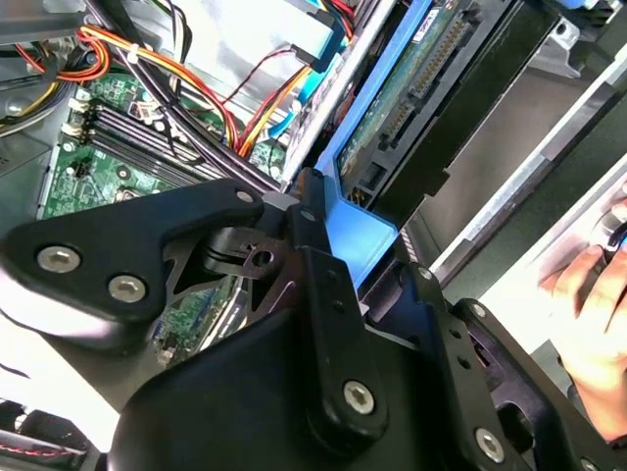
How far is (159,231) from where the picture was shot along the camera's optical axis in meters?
0.08

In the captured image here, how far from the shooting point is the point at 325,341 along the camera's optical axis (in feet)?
0.23

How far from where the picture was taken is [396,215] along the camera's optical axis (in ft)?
0.49

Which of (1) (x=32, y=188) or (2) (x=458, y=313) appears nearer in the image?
(2) (x=458, y=313)

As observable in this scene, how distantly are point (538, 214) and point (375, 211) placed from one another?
0.07m

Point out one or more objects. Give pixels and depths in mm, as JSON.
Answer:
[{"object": "disk", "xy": [421, 88], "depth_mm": 137}]

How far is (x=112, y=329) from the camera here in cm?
6.3

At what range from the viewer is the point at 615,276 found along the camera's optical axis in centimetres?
33.2

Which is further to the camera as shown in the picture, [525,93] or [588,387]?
[588,387]

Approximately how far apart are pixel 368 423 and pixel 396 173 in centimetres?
10.1

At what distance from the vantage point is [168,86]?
0.22 meters

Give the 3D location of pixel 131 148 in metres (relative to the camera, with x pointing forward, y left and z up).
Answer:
(0.298, 0.140, 0.065)

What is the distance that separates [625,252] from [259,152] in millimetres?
325

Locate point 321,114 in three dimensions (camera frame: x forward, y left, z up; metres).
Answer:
(0.167, -0.004, 0.051)

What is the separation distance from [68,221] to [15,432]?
0.28 meters

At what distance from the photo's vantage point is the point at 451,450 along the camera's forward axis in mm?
67

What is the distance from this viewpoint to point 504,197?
0.16 metres

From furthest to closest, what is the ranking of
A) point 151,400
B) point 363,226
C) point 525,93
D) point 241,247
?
point 525,93 → point 363,226 → point 241,247 → point 151,400
